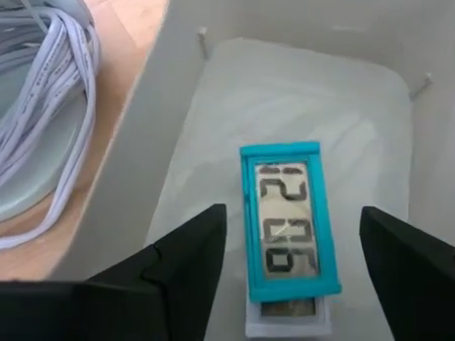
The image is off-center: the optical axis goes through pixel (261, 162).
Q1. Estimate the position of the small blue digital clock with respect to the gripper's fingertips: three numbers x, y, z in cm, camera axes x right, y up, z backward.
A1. (0.1, -1.1, -1.8)

